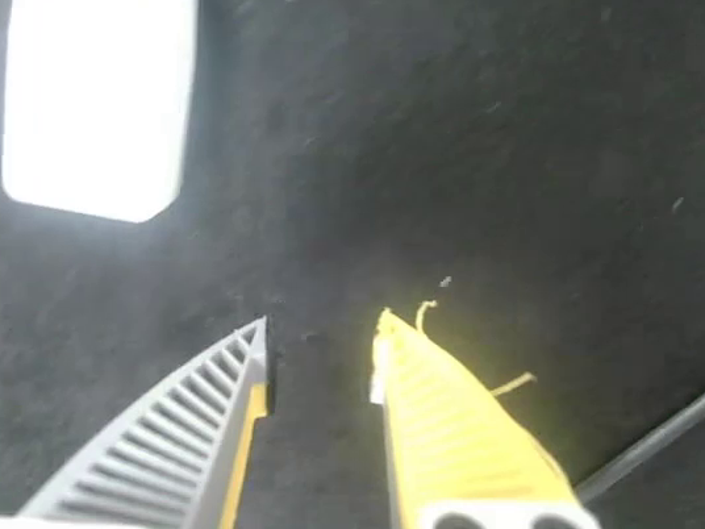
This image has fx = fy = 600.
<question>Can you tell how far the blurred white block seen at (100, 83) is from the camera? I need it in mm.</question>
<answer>111 millimetres</answer>
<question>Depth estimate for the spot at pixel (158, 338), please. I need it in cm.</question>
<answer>15.0 centimetres</answer>
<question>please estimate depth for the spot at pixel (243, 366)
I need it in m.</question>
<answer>0.106 metres</answer>
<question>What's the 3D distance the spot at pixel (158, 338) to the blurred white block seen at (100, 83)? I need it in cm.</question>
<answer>6.6 centimetres</answer>
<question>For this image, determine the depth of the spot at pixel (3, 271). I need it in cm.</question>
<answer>14.2 centimetres</answer>
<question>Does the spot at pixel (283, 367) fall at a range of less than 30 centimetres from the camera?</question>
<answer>Yes</answer>
